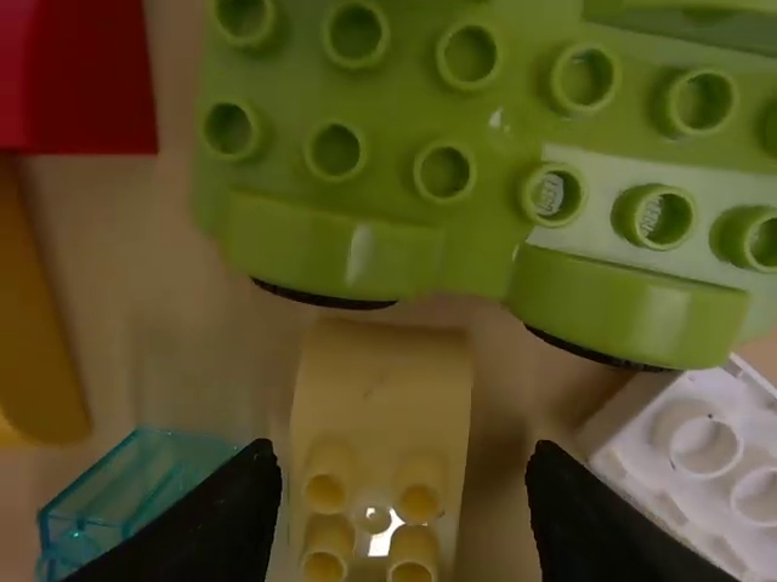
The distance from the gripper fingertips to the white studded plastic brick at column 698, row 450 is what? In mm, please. 58mm
